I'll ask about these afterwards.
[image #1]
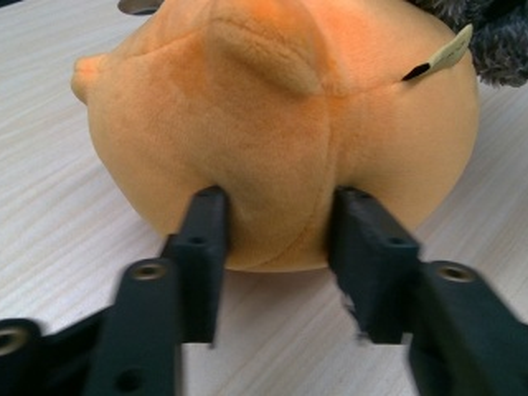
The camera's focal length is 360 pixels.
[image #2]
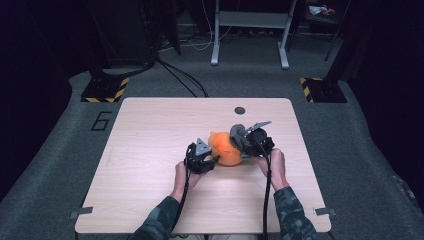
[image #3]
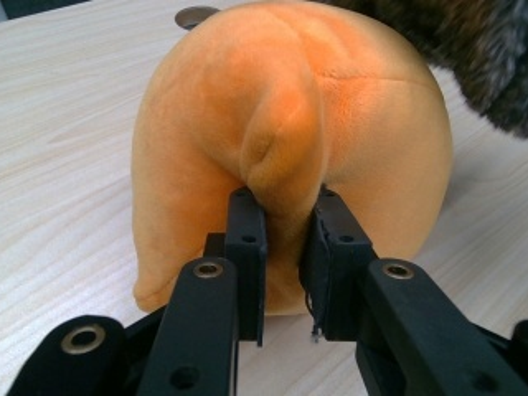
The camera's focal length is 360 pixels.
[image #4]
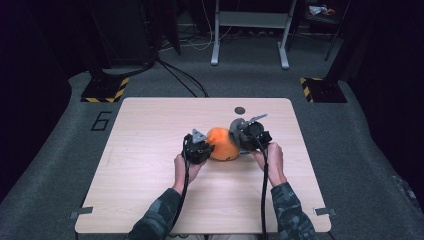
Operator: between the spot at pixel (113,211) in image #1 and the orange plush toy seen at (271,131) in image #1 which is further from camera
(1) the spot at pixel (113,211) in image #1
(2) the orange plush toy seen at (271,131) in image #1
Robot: (1) the spot at pixel (113,211) in image #1
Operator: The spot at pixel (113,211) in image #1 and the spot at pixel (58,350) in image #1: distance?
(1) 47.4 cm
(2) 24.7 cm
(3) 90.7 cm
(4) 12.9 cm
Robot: (4) 12.9 cm
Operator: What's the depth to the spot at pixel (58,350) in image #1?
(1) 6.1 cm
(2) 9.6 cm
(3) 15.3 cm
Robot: (1) 6.1 cm
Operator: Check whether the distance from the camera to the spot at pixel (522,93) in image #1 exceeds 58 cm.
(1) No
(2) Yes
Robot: (1) No
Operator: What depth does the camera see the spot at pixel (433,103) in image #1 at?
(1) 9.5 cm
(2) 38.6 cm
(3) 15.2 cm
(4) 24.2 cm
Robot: (1) 9.5 cm
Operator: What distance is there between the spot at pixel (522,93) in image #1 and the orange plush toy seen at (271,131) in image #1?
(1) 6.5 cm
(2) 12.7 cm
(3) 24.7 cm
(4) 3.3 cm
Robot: (3) 24.7 cm
